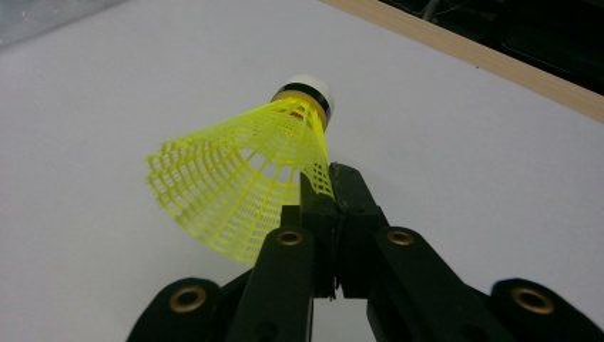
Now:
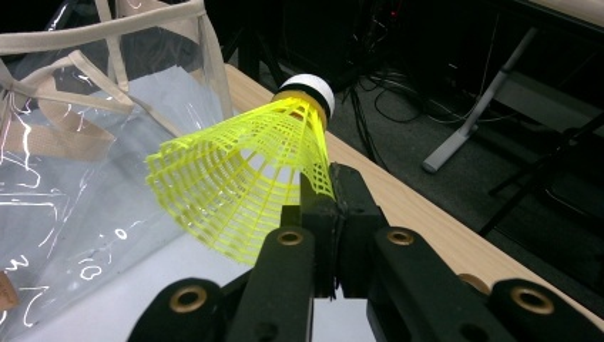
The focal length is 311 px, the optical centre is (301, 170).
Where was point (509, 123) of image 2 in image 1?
[467, 15]
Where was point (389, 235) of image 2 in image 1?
on the gripper
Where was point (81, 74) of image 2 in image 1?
out of view
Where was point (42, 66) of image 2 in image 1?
out of view
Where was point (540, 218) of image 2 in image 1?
hidden
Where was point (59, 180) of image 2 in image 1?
out of view
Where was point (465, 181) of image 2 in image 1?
hidden
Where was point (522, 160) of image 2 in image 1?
hidden
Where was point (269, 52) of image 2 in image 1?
out of view
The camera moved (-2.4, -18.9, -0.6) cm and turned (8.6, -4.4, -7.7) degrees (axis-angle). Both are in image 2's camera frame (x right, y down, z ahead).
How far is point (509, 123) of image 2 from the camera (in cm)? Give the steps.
In image 1: (467, 15)
Lens distortion: small
Corrected for the turn = (467, 15) rotated by (-8.6, 4.4, 7.7) degrees = (505, 88)
Parallax in y = 88 - 123 = -35 px
Pixels from centre = 88 - 170 = -82 px
Depth = (focal length × move down - pixels from centre × move ahead) / parallax = (311 × (-18.9) - (-82) × (-0.6)) / (-35) = (-5877.9 - 49.2) / (-35) = -5927.1 / (-35) = 169.3 cm
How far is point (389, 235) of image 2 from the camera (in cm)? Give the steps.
In image 1: it moves with the camera, so can't triangulate
Depth ≈ 7.2 cm
